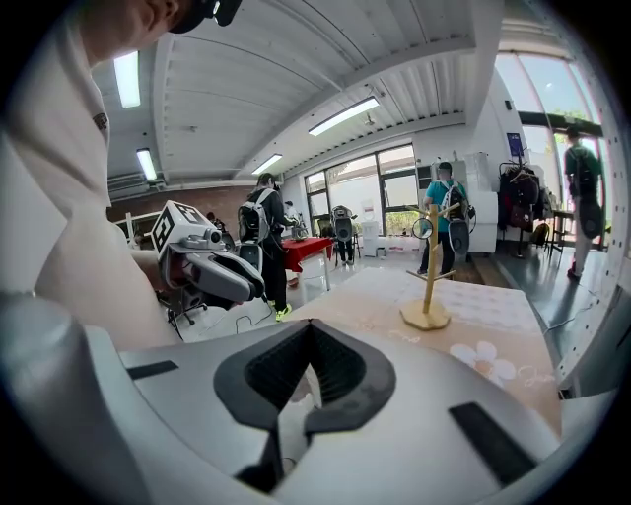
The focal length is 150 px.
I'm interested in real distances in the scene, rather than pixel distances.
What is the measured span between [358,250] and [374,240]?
0.459 meters

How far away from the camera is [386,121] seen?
2.437 metres

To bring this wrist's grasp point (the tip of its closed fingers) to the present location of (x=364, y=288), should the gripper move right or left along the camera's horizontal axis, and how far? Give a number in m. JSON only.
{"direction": "right", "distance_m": 0.237}

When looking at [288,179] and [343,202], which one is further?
[288,179]

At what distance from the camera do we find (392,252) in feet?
10.996

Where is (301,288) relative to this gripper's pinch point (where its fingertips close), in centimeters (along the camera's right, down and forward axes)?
(-15.9, 44.7, 175.9)

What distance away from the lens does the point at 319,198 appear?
5.136 meters

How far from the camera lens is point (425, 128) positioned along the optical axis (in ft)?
7.052

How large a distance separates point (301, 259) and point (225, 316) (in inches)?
55.62

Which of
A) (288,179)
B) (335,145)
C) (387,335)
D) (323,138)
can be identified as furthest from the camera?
(288,179)

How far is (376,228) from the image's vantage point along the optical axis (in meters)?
3.384

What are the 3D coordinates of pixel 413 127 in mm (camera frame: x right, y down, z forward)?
(2122, -2600, 2306)

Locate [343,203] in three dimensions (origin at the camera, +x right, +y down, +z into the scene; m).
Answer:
(0.931, -1.449, 4.571)

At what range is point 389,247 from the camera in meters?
3.379

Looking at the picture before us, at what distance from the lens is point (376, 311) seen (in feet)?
1.571

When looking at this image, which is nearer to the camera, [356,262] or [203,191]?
[356,262]

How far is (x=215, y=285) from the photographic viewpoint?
6.27 inches

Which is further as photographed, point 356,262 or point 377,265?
point 356,262

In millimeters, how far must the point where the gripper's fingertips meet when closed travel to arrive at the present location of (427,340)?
409

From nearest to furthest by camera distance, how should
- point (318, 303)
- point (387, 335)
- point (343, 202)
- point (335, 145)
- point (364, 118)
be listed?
1. point (387, 335)
2. point (318, 303)
3. point (364, 118)
4. point (335, 145)
5. point (343, 202)

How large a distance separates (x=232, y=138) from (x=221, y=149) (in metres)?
0.545

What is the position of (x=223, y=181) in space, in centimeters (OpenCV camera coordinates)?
(-297.4, -220.8, 421.2)

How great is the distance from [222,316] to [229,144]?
137.18 inches

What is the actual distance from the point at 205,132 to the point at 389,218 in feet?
15.171

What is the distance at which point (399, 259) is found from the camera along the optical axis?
3000mm

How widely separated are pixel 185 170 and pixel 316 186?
419.3cm

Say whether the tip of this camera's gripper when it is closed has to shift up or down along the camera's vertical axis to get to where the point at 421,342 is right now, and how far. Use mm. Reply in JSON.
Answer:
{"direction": "down", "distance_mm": 191}
